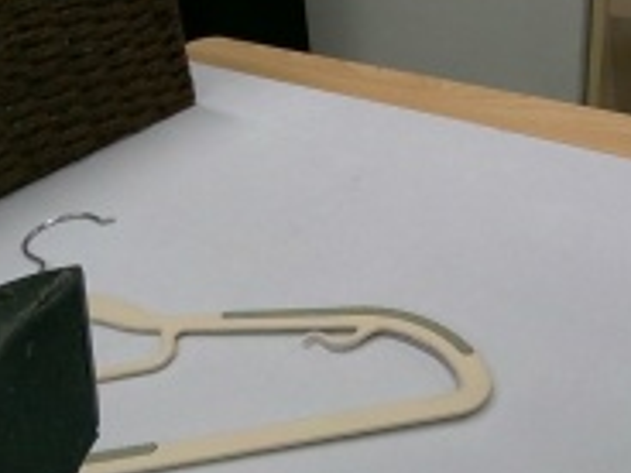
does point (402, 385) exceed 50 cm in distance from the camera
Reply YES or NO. NO
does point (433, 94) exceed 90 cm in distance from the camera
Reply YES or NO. NO
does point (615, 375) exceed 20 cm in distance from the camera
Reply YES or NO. YES
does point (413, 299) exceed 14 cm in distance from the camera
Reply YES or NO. YES
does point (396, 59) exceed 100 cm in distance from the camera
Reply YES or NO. YES
